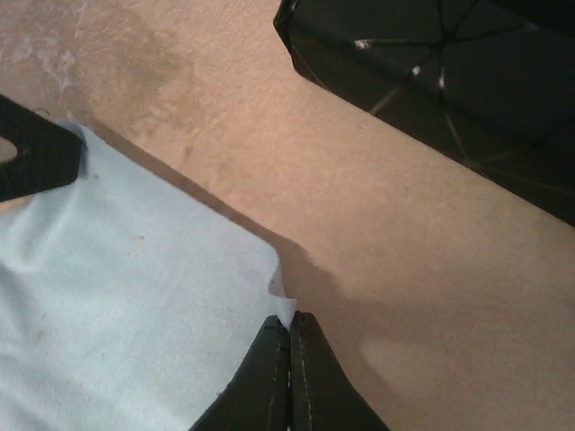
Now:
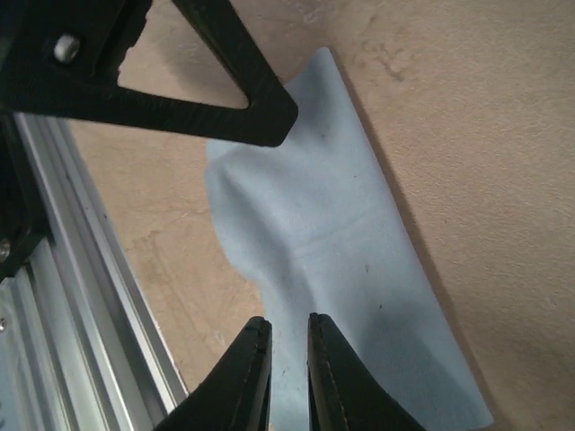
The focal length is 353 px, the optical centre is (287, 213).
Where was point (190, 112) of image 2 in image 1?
moved
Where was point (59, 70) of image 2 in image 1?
moved
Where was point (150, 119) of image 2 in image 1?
moved
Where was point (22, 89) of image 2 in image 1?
out of view
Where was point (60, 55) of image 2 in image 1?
out of view
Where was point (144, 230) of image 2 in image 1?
out of view
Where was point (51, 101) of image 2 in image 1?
moved
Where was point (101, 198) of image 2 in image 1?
out of view
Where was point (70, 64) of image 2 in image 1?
out of view
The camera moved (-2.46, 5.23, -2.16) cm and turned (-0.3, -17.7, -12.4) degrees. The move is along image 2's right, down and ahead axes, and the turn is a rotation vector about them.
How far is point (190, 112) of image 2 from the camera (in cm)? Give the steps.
In image 1: it moved, so can't triangulate
Depth ≈ 10.1 cm
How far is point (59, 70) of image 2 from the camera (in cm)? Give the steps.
In image 1: it moved, so can't triangulate
Depth ≈ 8.2 cm
